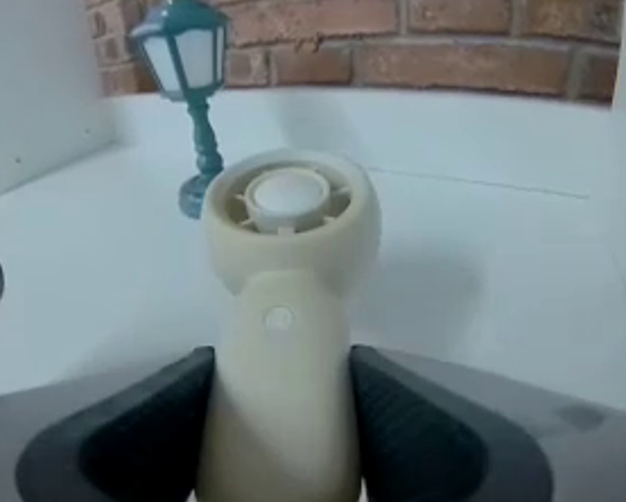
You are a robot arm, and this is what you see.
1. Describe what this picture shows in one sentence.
A gripper with two dark fingers holds a cream plastic device that looks like a handheld fan, with a small teal lamp post on a white surface and a brick wall behind it.
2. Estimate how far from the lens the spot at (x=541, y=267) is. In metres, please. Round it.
0.22 m
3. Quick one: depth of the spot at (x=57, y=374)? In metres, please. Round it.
0.17 m
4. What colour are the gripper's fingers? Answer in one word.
Black
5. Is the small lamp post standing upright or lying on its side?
The small lamp post is standing upright.
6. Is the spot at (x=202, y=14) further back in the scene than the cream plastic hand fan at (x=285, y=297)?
Yes
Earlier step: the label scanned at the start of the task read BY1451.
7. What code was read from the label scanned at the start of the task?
The label scanned at the start of the task read BY1451.
